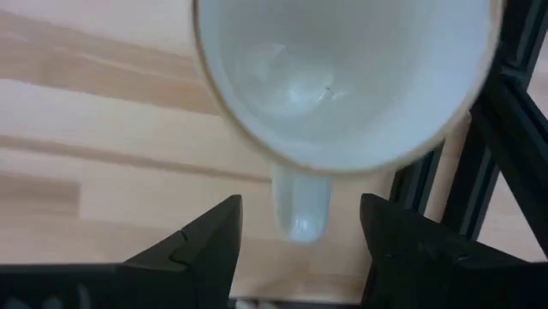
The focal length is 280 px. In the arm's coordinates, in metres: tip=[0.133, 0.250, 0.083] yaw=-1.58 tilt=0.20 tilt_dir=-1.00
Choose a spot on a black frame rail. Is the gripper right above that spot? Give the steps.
Black frame rail: pixel (505, 147)
Going straight down, the gripper lands at: (266, 146)
Offset right in the picture ~ 0.112 m
Offset up in the picture ~ 0.015 m
Picture right, in the arm's axes = (cos(yaw), sin(yaw)) = (cos(-1.58), sin(-1.58)) = (-0.009, -1.000)
Picture up, in the arm's axes = (-sin(yaw), cos(yaw)) = (1.000, -0.009)
Move = offset right * picture right + offset up * picture up = 0.112 * (-0.009, -1.000) + 0.015 * (1.000, -0.009) = (0.014, -0.112) m
Goal = tip + move = (0.133, 0.250) + (0.014, -0.112) = (0.147, 0.138) m
Length of the move = sqrt(0.014**2 + (-0.112)**2) = 0.113 m
Lined up (within 0.02 m)? 0.113 >= 0.02, so no
